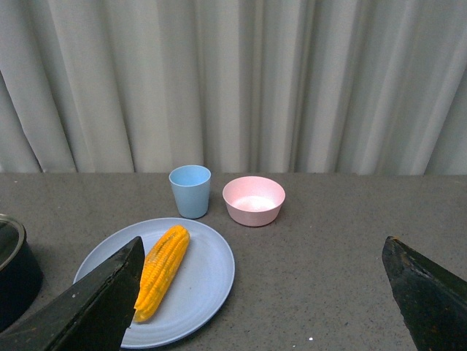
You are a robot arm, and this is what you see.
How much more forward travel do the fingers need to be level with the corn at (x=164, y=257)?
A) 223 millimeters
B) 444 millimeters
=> A) 223 millimeters
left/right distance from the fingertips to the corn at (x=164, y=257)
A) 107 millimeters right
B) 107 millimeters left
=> B) 107 millimeters left
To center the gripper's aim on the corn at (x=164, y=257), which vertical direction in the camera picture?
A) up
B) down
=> B) down
